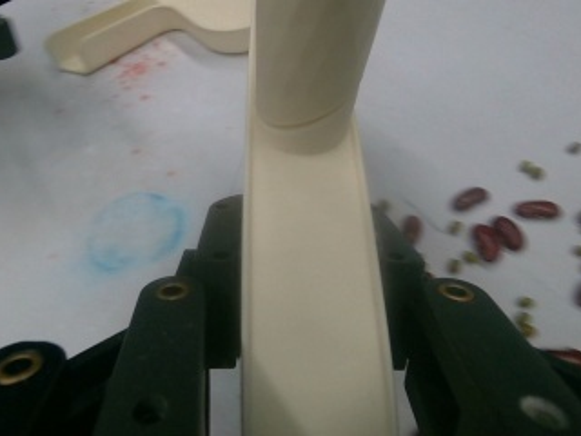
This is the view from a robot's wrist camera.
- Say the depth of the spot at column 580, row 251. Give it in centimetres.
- 16.2 centimetres
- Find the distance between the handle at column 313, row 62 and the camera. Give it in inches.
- 3.2 inches
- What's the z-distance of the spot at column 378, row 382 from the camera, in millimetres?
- 67 millimetres
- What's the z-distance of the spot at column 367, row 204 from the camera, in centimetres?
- 8.9 centimetres
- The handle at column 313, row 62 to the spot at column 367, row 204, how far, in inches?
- 1.3 inches
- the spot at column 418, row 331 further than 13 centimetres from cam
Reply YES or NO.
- NO
